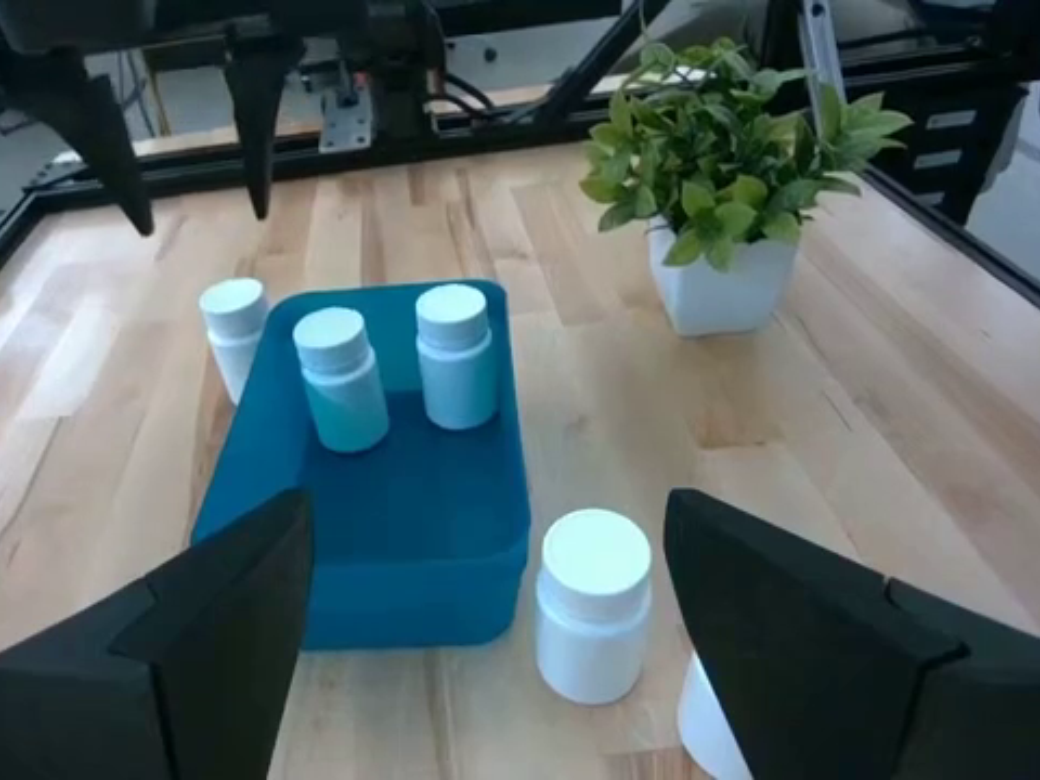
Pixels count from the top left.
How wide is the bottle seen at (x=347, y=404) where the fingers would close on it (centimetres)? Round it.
4 centimeters

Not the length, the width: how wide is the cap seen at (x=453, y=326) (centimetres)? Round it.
3 centimeters

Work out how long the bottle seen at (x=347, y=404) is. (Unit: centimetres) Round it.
8 centimeters

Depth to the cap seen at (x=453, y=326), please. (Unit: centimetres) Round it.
34 centimeters

